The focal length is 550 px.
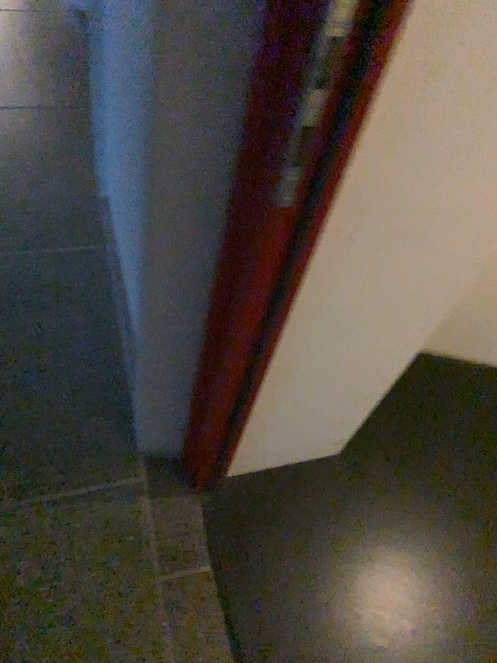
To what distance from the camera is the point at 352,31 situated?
0.46 metres

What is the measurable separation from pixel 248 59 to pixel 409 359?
2.07ft

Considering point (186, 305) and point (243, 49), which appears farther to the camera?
point (186, 305)

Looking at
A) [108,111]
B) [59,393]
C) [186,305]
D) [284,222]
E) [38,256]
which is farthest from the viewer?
[108,111]

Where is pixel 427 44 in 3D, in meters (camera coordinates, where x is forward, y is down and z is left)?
(0.47, -0.24, -0.16)

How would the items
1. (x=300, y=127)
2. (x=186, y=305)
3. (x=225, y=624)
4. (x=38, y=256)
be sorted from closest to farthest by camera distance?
1. (x=300, y=127)
2. (x=186, y=305)
3. (x=225, y=624)
4. (x=38, y=256)

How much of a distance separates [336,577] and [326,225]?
889mm

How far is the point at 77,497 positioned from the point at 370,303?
798mm

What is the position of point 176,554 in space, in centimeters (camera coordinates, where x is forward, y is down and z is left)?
(117, 49, 15)

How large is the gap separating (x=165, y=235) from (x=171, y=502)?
2.38ft

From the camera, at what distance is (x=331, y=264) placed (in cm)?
71

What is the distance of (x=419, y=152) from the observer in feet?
1.92

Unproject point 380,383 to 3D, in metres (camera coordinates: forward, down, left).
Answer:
(1.05, 0.11, -0.25)

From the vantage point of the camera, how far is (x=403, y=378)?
1.51 m

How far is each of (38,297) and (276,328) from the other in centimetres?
96

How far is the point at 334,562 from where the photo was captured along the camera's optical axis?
4.00 feet

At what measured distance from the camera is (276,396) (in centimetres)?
100

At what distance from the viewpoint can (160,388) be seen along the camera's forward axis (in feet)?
3.45

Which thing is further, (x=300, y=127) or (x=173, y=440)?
(x=173, y=440)

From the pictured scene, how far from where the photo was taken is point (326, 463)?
1348 mm

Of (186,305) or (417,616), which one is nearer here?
(186,305)

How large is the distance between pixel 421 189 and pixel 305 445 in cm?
78

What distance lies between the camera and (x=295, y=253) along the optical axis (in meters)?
0.65
